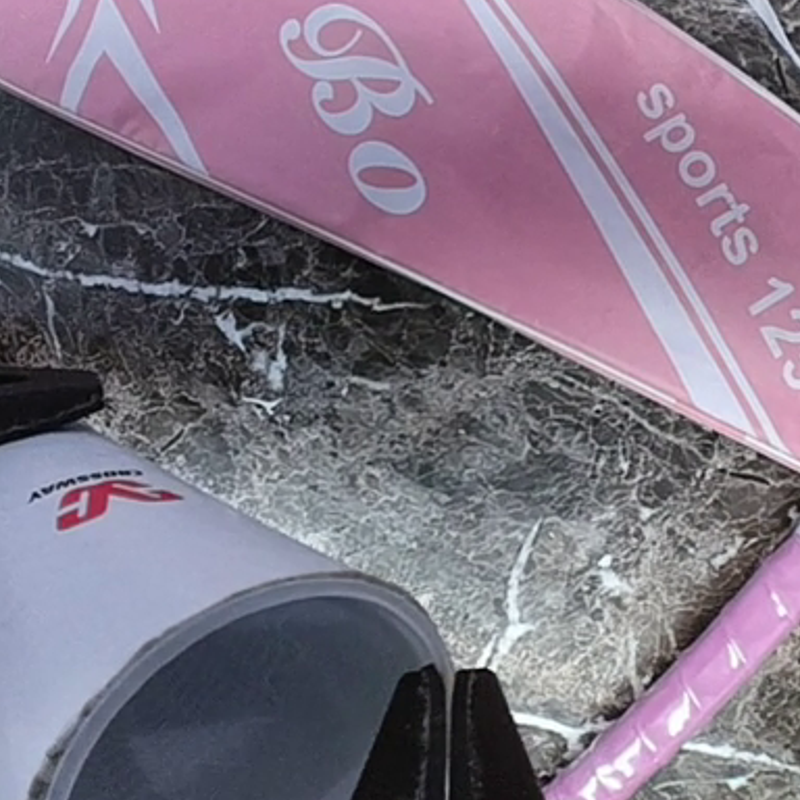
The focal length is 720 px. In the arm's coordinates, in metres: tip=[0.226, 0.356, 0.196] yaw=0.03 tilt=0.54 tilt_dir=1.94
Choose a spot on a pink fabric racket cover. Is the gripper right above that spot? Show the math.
Pink fabric racket cover: pixel (298, 21)
Going straight down, the gripper lands at: (539, 496)
Error right in the image ≈ -0.101 m
Error up in the image ≈ 0.203 m
Image right, in the arm's axes = (cos(yaw), sin(yaw)) = (cos(0.03), sin(0.03)) = (1.000, 0.030)
Image up, in the arm's axes = (-sin(yaw), cos(yaw)) = (-0.030, 1.000)
Move = error right × image right + error up × image up = -0.101 × (1.000, 0.030) + 0.203 × (-0.030, 1.000) = (-0.107, 0.200) m
Target = tip + move = (0.226, 0.356) + (-0.107, 0.200) = (0.119, 0.556) m
Distance to move = √((-0.107)² + 0.200²) = 0.227 m
Lined up (within 0.02 m)? 0.227 ≥ 0.02, so no
